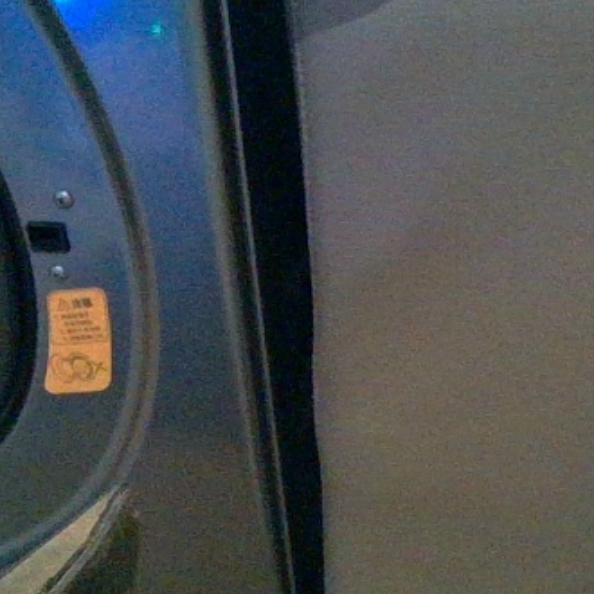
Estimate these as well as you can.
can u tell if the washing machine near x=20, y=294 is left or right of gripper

left

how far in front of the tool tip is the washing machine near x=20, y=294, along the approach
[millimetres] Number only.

248

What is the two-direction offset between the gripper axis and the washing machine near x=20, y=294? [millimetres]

left by 181, down by 94

